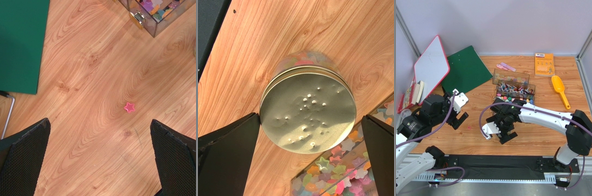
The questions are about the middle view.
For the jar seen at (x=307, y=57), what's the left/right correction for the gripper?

0.3 centimeters to the left

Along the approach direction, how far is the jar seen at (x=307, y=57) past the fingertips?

5.1 centimeters

